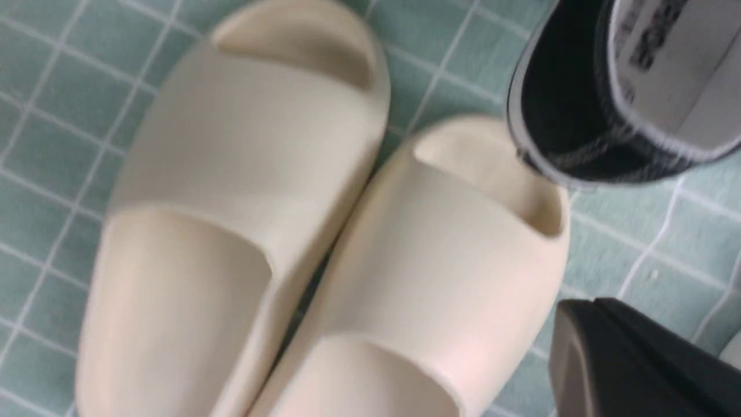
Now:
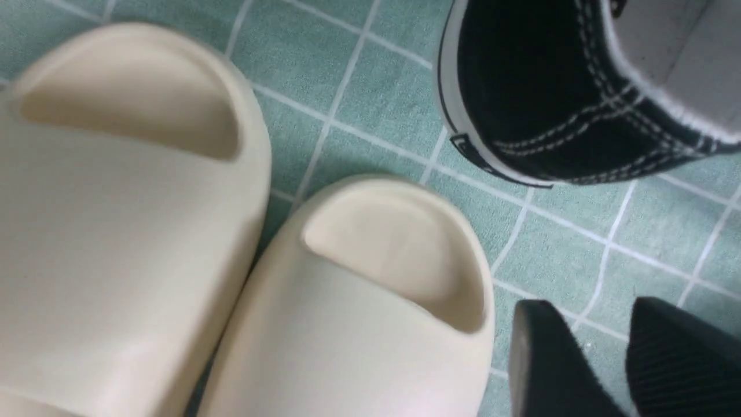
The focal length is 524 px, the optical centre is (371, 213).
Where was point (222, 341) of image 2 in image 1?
[348, 231]
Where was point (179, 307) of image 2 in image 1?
[326, 189]
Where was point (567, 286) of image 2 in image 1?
[637, 224]
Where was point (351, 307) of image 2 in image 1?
[451, 202]
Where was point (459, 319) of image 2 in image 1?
[538, 232]
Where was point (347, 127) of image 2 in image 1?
[453, 76]
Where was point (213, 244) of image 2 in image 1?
[350, 149]
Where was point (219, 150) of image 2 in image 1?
[356, 84]
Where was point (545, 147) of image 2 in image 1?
moved
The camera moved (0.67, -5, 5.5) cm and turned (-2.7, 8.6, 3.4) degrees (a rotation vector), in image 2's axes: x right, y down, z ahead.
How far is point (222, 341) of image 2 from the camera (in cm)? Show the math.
Same point in image 1: (348, 231)
Lens distortion: small
Corrected for the turn = (348, 231) rotated by (2.7, -8.6, -3.4) degrees = (269, 210)
Disparity in y = 210 - 341 = -131 px
Pixels from centre = 210 - 213 = -3 px
Depth = (focal length * move down - pixels from centre * move ahead) / disparity = (524 * (-5) - (-3) * 5.5) / (-131) = (-2620 - (-16.5)) / (-131) = -2603.5 / (-131) = 19.9 cm
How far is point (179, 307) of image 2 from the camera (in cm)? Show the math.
Same point in image 1: (326, 189)
Lens distortion: small
Corrected for the turn = (326, 189) rotated by (2.7, -8.6, -3.4) degrees = (243, 168)
Disparity in y = 168 - 307 = -139 px
Pixels from centre = 168 - 213 = -45 px
Depth = (focal length * move down - pixels from centre * move ahead) / disparity = (524 * (-5) - (-45) * 5.5) / (-139) = (-2620 - (-247.5)) / (-139) = -2372.5 / (-139) = 17.1 cm
